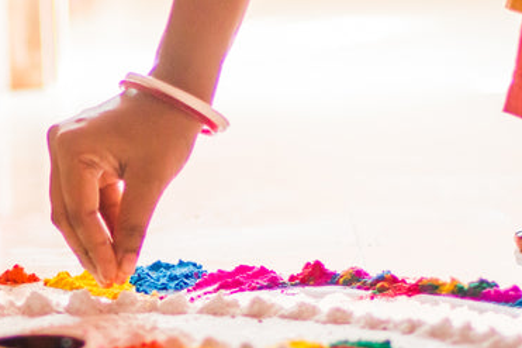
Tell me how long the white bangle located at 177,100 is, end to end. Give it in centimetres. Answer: about 7.0 cm
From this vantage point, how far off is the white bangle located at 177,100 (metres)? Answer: about 1.304 m
